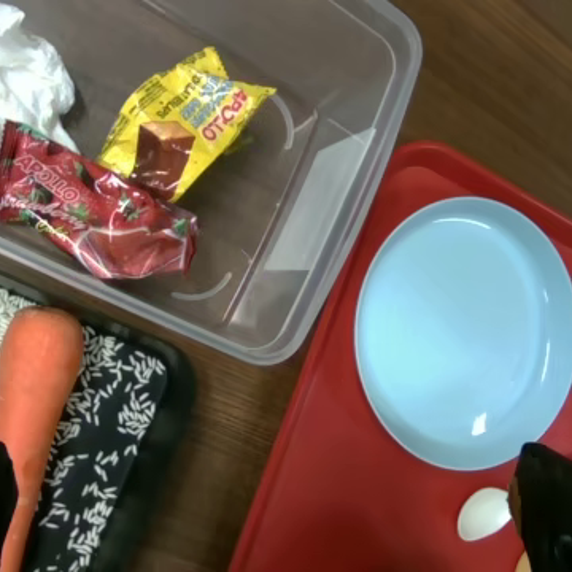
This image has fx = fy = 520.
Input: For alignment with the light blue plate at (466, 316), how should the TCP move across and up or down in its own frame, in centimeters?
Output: 14.2 cm to the right, then 10.9 cm down
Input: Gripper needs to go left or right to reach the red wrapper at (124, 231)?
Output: left
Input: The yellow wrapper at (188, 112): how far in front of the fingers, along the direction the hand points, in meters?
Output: approximately 0.220 m
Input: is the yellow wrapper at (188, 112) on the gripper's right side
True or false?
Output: false
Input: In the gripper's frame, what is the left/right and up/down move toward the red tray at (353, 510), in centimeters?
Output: 5.7 cm to the right, then 20.8 cm down
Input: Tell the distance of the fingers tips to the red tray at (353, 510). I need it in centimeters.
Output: approximately 27.3 cm
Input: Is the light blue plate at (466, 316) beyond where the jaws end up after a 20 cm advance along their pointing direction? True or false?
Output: true
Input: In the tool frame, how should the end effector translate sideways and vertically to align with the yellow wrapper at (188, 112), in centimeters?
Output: 4.2 cm to the left, then 3.5 cm up
